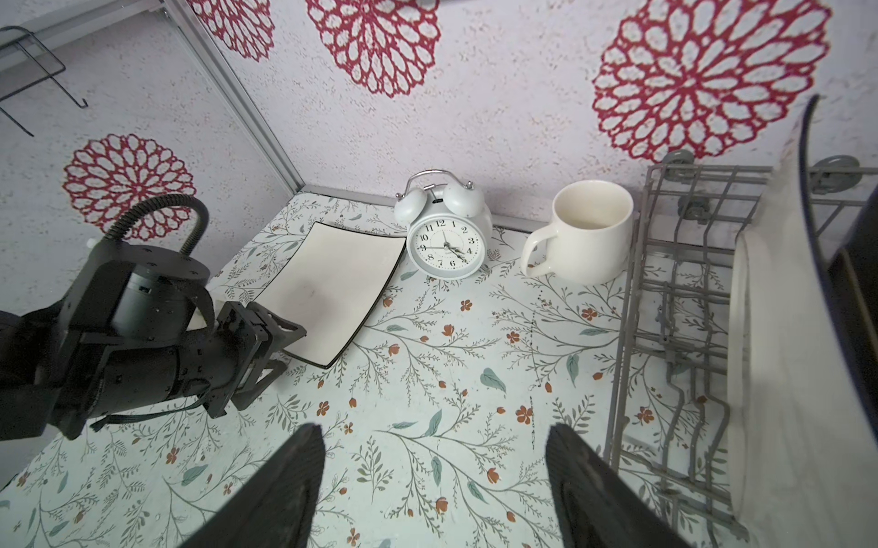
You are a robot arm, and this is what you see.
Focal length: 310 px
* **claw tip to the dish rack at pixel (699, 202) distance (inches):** 17
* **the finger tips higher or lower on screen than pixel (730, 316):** lower
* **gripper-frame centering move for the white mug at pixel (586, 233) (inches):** 6 to the right; 1 down
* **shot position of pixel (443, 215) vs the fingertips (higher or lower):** higher
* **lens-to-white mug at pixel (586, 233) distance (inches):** 13
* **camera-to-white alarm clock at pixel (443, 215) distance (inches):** 14
